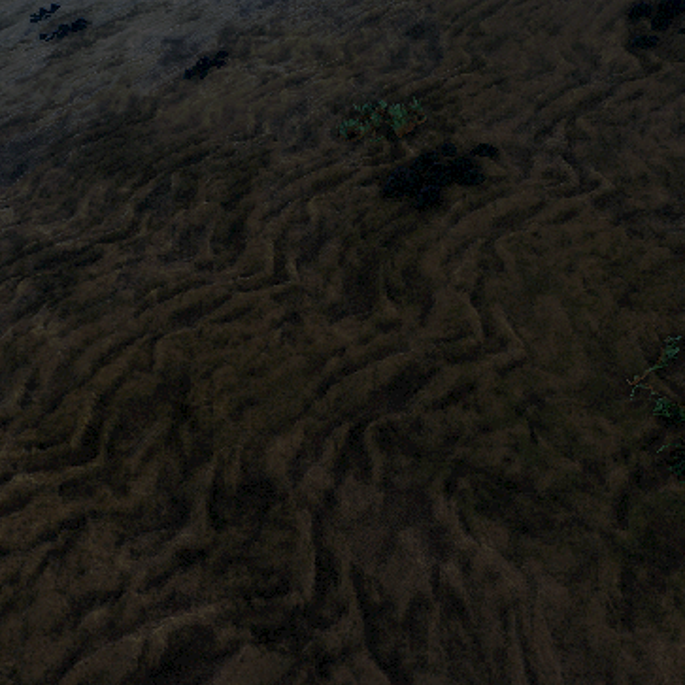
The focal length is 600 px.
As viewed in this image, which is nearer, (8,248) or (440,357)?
(440,357)

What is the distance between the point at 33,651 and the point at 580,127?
4.07 meters

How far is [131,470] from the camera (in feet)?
9.22

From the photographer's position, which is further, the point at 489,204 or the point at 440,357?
the point at 489,204

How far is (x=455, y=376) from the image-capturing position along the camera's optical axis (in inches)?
111

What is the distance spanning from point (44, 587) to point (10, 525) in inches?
15.2

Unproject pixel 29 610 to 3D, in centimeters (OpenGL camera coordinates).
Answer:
(-111, -94, -236)

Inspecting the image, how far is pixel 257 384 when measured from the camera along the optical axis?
3086 mm

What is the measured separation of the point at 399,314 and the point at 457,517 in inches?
46.7

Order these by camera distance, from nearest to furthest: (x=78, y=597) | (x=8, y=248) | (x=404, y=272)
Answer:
(x=78, y=597)
(x=404, y=272)
(x=8, y=248)

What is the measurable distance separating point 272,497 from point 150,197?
299cm

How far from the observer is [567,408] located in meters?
2.58

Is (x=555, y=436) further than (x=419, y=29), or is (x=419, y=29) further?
(x=419, y=29)

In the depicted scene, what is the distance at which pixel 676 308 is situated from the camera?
2.79 m

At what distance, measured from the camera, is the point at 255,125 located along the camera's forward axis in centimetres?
515

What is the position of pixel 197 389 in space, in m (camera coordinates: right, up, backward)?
(-0.71, -0.22, -3.13)

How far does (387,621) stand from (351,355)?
1.28 metres

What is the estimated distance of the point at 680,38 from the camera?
418 cm

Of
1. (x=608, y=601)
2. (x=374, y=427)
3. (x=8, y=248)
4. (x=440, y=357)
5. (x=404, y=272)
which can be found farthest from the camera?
(x=8, y=248)

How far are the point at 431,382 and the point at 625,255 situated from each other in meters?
1.29

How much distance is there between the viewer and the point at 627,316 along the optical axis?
9.20ft

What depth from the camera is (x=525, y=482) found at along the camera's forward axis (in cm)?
242

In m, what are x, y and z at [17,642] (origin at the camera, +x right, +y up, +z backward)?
(-1.10, -1.02, -2.28)
